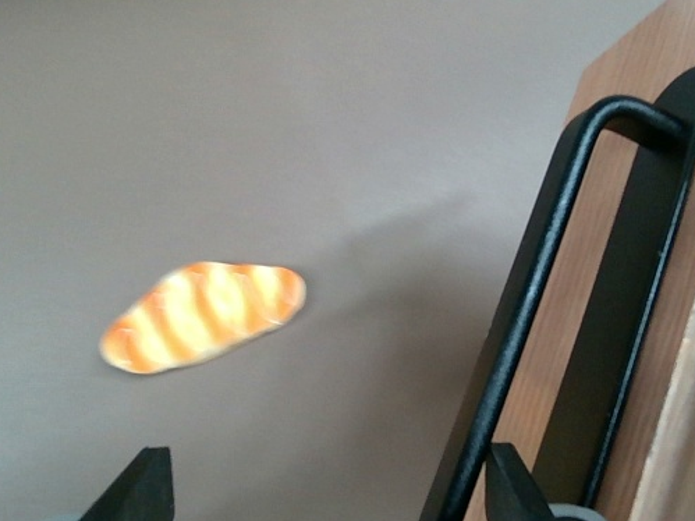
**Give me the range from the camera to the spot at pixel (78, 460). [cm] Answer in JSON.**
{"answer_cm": 37}

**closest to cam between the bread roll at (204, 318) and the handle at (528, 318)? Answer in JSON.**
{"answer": "handle"}

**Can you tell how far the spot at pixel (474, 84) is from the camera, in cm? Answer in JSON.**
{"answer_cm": 44}

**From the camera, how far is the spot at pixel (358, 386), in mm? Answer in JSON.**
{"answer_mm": 401}

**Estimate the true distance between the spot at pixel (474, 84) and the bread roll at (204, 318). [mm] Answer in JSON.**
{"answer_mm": 285}

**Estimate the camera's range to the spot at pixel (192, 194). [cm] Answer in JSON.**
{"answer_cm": 41}

